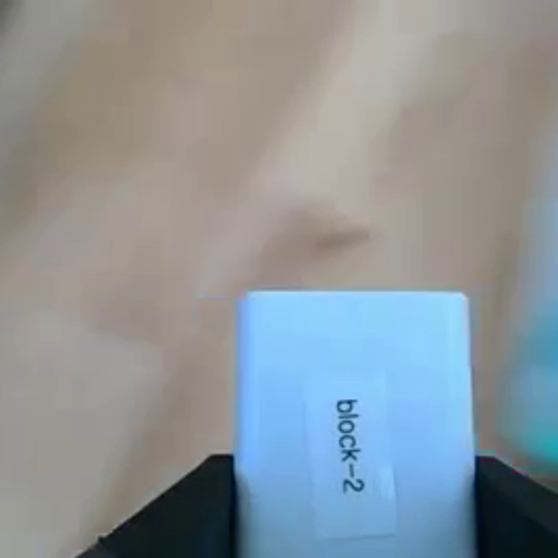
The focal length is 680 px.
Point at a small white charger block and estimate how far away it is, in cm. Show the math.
Pixel: (352, 415)
Edge pixels: (236, 451), (473, 451)
Size in pixels = 473 - 236 = 237 px
True size ≈ 3.5 cm
Distance = focal length * true size / size in pixels = 680 * 3.5 / 237 = 10.0 cm
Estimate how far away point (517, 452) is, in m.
0.254
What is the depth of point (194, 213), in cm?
22.0
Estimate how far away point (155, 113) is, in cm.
21.7
